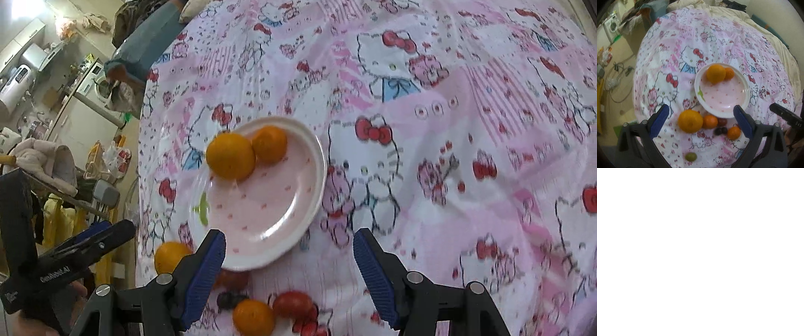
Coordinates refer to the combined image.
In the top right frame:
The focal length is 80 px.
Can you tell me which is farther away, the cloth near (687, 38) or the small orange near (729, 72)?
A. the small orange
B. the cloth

B

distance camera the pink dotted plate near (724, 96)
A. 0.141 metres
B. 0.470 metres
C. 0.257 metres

C

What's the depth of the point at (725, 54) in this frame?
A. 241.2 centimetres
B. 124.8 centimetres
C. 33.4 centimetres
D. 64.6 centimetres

C

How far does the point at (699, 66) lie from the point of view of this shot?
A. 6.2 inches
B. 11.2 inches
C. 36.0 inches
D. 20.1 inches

B

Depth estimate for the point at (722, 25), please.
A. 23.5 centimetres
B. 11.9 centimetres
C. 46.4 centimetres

C

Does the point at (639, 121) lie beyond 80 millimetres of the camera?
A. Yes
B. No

A

